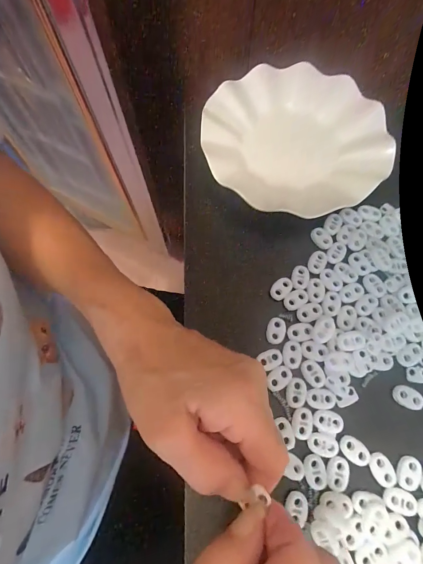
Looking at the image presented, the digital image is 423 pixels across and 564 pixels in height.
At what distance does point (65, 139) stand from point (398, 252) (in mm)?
715

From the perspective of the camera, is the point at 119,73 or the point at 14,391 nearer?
the point at 14,391

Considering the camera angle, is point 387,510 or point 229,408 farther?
point 387,510

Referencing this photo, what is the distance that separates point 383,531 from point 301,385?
0.105 m

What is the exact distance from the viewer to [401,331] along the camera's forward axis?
0.251m

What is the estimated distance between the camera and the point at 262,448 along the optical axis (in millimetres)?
152

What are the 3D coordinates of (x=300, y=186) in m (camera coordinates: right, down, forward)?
(0.091, -0.098, 0.308)

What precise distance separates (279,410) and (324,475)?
52 millimetres

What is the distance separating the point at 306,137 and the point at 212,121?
0.337 ft

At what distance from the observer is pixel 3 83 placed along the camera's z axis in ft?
2.018

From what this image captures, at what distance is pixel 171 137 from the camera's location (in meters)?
0.565

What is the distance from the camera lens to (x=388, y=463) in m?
0.222

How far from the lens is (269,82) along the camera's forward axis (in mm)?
345

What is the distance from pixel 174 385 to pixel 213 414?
24 mm

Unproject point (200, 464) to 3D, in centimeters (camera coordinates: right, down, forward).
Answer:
(-0.5, 9.1, 15.1)

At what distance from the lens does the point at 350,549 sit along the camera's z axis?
0.205m

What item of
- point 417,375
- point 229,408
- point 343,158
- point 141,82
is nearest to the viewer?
point 229,408

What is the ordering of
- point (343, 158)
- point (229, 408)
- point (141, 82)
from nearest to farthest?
1. point (229, 408)
2. point (343, 158)
3. point (141, 82)

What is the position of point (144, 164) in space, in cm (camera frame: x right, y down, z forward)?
(-14.4, -25.4, 65.6)

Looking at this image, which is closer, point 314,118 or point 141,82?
point 314,118

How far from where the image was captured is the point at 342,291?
26.7 centimetres

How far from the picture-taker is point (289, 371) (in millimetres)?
244

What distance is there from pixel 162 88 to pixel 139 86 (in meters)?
0.040
